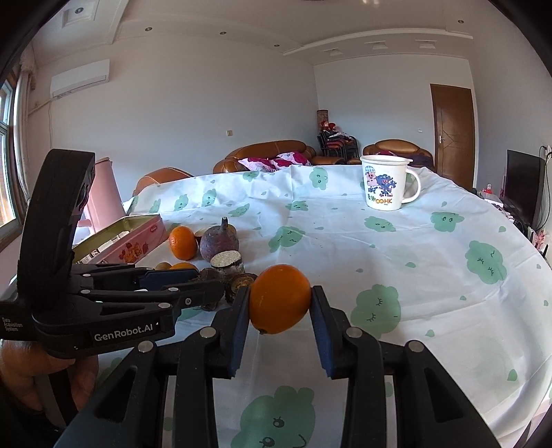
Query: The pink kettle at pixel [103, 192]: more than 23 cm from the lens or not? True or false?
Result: true
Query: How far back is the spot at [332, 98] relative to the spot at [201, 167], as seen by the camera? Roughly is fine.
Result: My estimate is 121 cm.
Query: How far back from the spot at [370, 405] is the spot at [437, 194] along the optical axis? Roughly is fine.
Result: The gap is 26 cm.
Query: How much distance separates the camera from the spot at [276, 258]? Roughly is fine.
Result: The camera is 25 cm from the spot at [276, 258].
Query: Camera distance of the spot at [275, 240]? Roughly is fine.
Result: About 29 cm from the camera.
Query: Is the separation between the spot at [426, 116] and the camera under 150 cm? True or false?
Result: false
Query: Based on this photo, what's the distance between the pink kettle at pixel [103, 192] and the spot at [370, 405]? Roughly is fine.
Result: Roughly 68 cm.
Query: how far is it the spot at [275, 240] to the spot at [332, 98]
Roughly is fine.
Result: approx 487 cm
